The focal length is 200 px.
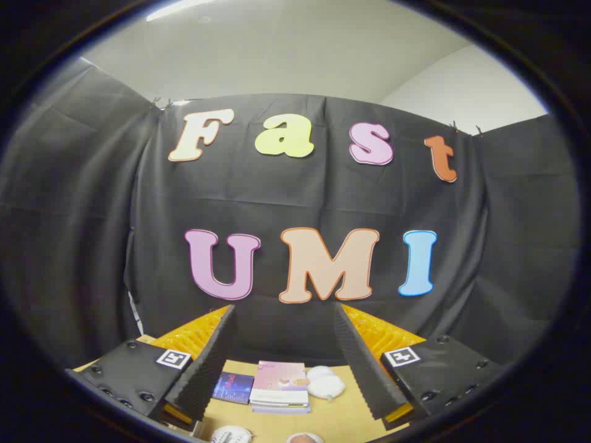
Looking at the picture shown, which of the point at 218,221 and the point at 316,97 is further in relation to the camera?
the point at 316,97

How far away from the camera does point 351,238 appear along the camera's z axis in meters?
0.731

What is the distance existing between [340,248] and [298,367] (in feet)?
1.713

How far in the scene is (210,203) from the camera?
0.780m

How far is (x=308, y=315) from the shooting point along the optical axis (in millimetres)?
701

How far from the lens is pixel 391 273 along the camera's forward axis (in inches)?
28.15

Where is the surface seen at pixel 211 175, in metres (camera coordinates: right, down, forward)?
(-0.360, -0.230, 0.797)

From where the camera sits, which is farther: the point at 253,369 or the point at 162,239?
the point at 162,239

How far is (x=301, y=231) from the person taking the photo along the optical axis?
0.739 metres

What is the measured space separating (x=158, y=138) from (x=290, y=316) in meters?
1.206

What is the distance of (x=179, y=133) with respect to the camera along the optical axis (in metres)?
0.839

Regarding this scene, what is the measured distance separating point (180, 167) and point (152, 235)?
389 mm

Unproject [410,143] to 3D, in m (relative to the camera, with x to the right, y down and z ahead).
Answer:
(0.563, -0.442, 0.803)

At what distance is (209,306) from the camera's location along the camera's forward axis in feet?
2.358

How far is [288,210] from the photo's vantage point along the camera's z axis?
0.760 m

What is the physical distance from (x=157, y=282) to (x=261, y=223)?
0.582 metres

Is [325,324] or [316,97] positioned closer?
[325,324]
